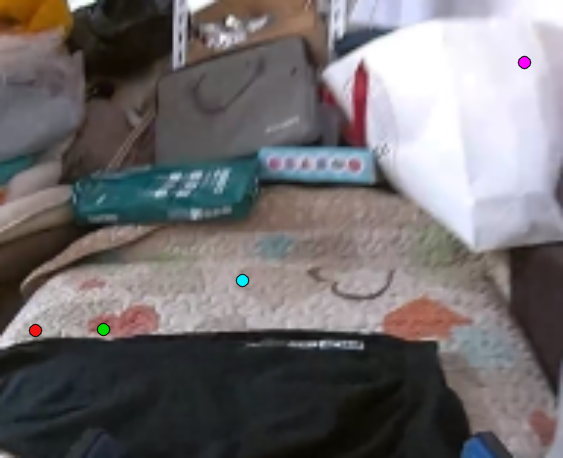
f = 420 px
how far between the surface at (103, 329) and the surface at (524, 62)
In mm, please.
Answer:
662 mm
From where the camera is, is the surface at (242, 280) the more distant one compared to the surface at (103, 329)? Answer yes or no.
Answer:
Yes
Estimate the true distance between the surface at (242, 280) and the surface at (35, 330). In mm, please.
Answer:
294 mm
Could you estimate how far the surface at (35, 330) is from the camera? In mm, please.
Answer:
464 mm
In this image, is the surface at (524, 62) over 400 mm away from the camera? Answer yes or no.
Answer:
Yes
